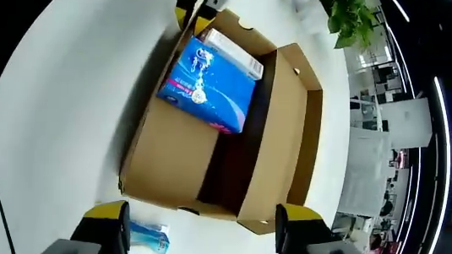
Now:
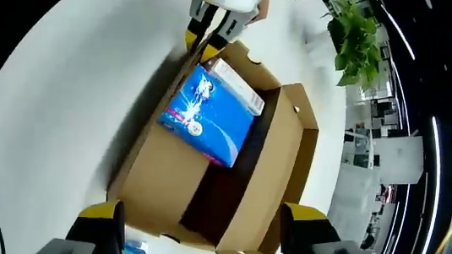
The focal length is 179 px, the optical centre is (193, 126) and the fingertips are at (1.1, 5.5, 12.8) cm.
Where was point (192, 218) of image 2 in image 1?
[209, 190]
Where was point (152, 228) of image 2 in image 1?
[168, 202]
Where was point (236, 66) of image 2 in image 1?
[230, 34]
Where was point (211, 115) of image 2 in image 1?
[213, 82]
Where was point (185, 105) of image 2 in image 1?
[185, 74]
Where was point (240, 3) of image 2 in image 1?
out of view
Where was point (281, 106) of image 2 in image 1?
[281, 69]
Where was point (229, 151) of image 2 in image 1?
[236, 116]
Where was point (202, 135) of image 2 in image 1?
[206, 103]
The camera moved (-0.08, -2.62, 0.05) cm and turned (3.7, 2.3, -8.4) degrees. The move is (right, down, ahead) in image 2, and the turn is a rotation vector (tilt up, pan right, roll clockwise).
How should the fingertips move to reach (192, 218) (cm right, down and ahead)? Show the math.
Same point in image 1: (209, 190)
Lens distortion: too large to triangulate
Estimated depth ≈ 27.3 cm
Right of the camera ≈ -0.2 cm
Down from the camera ≈ 15.5 cm
Offset = (right, down, depth) − fingertips = (-0.2, 15.5, 27.3) − (1.1, 5.5, 12.8) = (-1.3, 10.0, 14.5) cm
Between the fingers? no
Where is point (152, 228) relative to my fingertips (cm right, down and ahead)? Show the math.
Same point in image 1: (168, 202)
Lens distortion: too large to triangulate
Estimated depth ≈ 18.9 cm
Right of the camera ≈ -5.0 cm
Down from the camera ≈ 12.5 cm
Offset = (right, down, depth) − fingertips = (-5.0, 12.5, 18.9) − (1.1, 5.5, 12.8) = (-6.1, 7.0, 6.1) cm
Between the fingers? no
